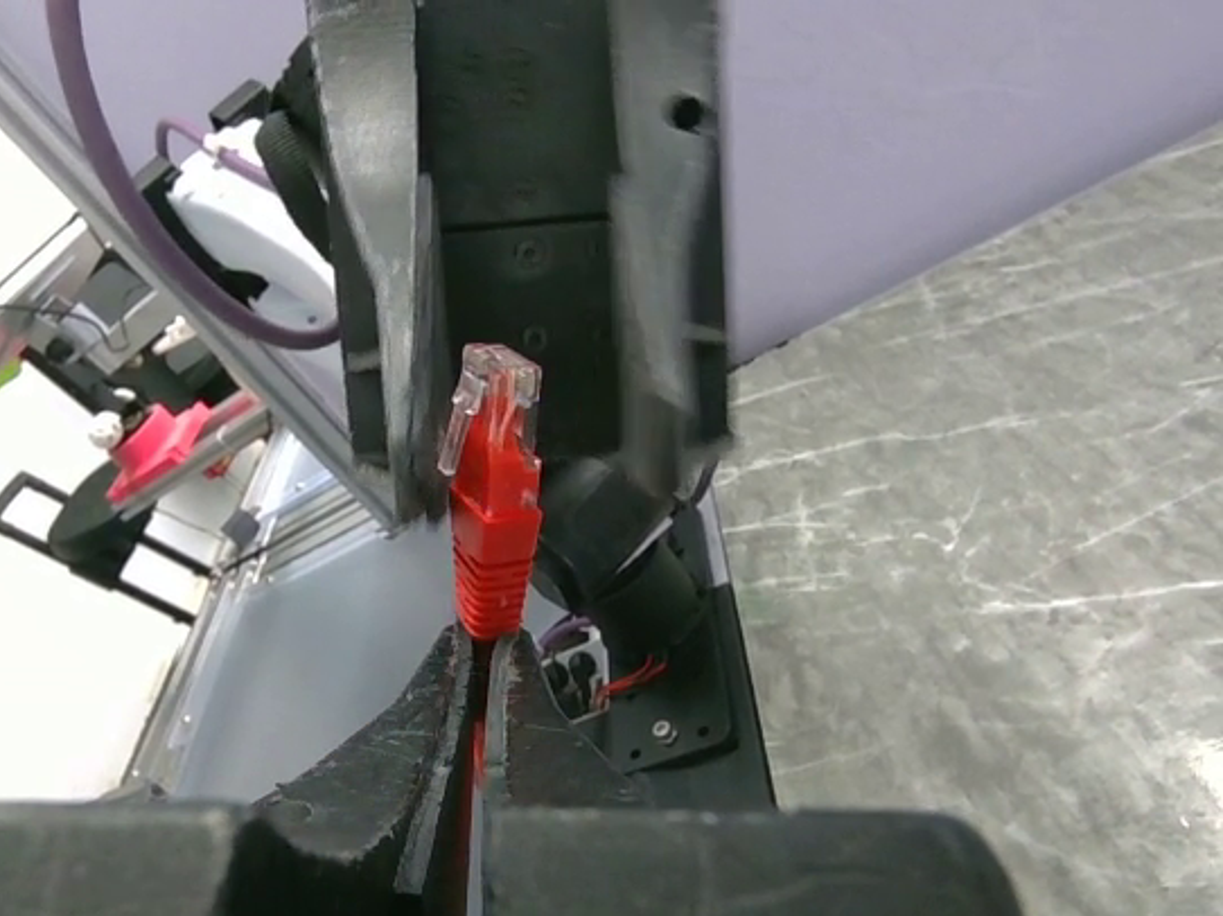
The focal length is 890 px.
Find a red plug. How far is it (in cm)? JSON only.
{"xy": [488, 452], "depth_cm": 11.7}
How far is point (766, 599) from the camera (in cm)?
51.3
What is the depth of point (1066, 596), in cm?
40.6
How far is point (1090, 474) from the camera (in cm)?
44.2
